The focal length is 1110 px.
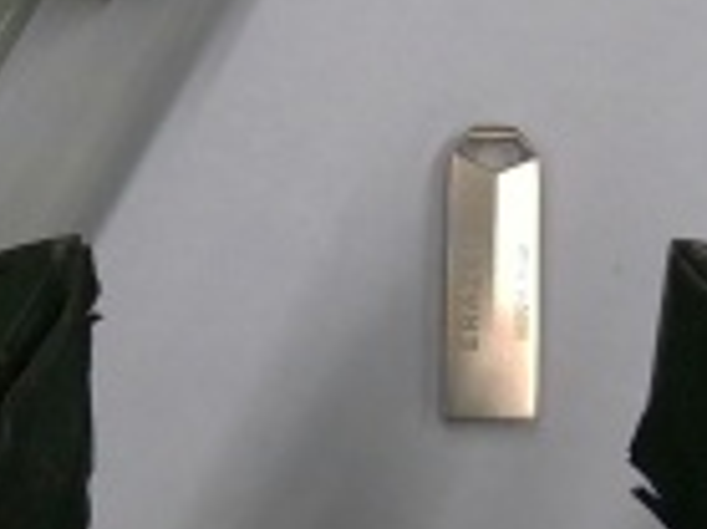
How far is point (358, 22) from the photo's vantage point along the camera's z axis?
0.15 meters

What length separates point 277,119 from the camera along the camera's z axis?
15.0 centimetres

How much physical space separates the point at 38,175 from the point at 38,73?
0.01m

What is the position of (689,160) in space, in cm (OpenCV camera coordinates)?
(4.6, -1.4, 15.5)

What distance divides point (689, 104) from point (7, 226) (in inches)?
3.71

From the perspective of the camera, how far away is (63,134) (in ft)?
0.48

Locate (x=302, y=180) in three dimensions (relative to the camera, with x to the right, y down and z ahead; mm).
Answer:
(-7, -11, 149)

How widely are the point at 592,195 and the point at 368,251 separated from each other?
0.104ft

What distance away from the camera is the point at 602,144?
0.15m

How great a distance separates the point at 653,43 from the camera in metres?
0.16

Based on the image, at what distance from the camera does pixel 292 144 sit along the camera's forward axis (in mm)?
149

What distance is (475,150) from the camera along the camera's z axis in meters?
0.15

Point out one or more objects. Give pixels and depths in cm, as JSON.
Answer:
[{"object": "small silver USB stick", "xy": [495, 282], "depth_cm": 14.9}]

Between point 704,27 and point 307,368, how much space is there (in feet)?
0.24

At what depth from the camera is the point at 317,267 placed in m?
0.15
